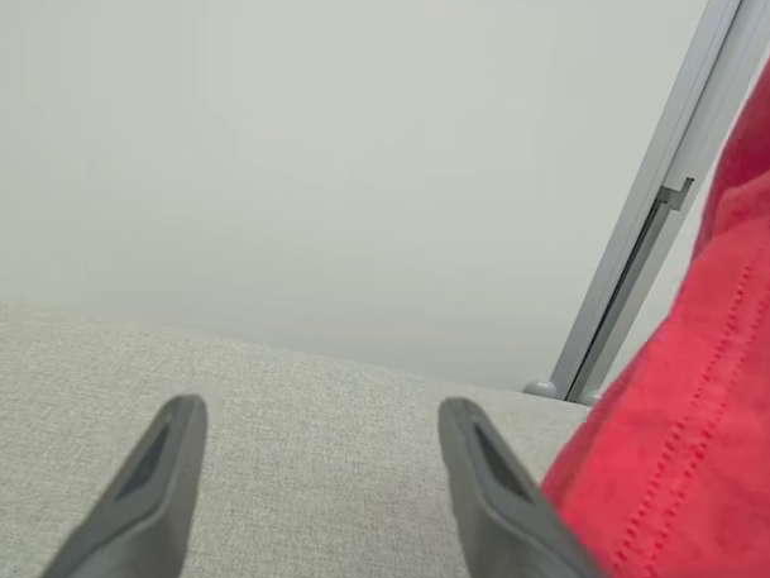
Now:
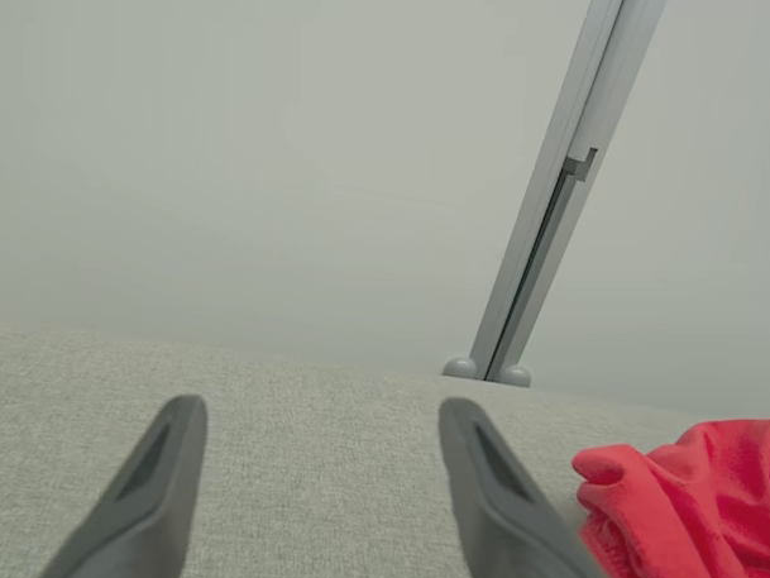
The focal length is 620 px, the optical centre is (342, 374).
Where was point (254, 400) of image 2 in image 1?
[360, 405]
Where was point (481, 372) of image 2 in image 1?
[560, 394]
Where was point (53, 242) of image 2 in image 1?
[161, 250]
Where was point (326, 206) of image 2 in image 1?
[419, 226]
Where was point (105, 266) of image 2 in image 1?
[207, 275]
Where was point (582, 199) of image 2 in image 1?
[675, 227]
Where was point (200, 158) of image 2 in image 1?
[303, 177]
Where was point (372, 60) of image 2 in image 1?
[473, 88]
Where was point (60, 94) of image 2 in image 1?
[179, 114]
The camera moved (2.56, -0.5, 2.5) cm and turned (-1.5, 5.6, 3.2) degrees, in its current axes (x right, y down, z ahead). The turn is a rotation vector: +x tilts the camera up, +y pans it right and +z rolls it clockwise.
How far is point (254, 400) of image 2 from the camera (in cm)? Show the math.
In image 1: (360, 405)
Lens distortion: small
With the camera's turn undone = (360, 405) rotated by (1.5, -5.6, -3.2) degrees = (301, 389)
Shift in x = 301 - 254 = 47 px
Pixels from centre = 301 - 342 = -41 px
Depth = (focal length * move right - pixels from centre * move ahead) / shift = (620 * 2.56 - (-41) * 2.5) / 47 = (1587.2 - (-102.5)) / 47 = 1689.7 / 47 = 36.0 cm
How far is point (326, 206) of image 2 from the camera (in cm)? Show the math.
In image 1: (419, 226)
Lens distortion: small
With the camera's turn undone = (419, 226) rotated by (1.5, -5.6, -3.2) degrees = (350, 207)
Shift in x = 350 - 326 = 24 px
Pixels from centre = 350 - 342 = 8 px
Depth = (focal length * move right - pixels from centre * move ahead) / shift = (620 * 2.56 - 8 * 2.5) / 24 = (1587.2 - 20) / 24 = 1567.2 / 24 = 65.3 cm
